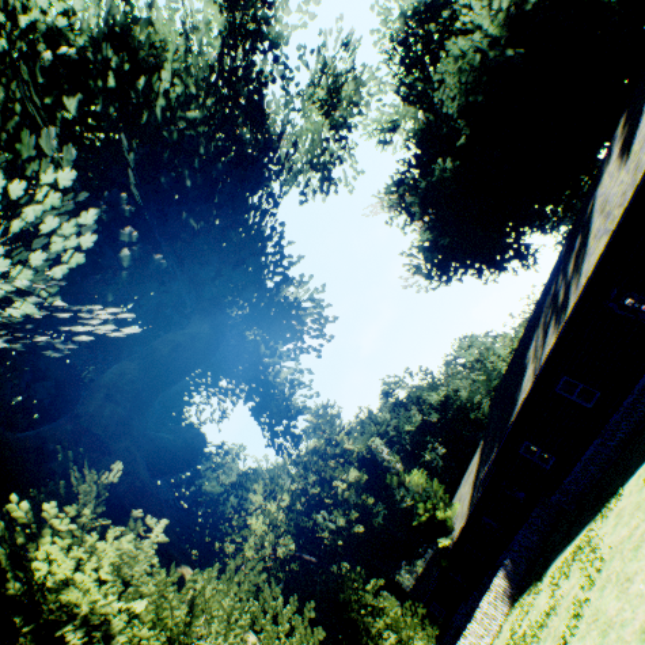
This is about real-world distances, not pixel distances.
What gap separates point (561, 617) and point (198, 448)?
44.5 feet

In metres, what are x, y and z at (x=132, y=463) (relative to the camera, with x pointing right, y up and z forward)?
(-5.38, -3.99, 11.58)

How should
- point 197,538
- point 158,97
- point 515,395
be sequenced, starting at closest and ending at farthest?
point 158,97 → point 197,538 → point 515,395

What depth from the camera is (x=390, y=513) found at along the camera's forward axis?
41118mm

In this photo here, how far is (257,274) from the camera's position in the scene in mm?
24477

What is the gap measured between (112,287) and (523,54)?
2787cm

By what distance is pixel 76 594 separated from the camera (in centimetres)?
479

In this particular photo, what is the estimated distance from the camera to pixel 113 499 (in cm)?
1035

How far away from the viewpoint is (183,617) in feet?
18.7

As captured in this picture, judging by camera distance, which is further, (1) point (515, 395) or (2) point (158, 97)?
(1) point (515, 395)

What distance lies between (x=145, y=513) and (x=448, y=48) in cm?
3031

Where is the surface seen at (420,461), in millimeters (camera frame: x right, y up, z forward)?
(10071, -14789, 46599)

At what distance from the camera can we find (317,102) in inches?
818

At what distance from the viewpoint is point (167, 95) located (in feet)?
50.1

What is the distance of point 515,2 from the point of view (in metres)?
26.3

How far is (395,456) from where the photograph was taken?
145 ft

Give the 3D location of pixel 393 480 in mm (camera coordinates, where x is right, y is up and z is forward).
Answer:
(6594, -15342, 42230)

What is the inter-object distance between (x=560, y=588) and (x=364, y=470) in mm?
26703

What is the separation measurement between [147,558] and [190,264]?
11.7 m

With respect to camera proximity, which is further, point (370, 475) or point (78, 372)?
point (370, 475)

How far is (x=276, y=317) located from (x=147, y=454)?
11569mm

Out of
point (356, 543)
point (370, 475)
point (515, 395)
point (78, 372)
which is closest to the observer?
point (78, 372)

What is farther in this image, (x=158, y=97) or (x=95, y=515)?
(x=158, y=97)
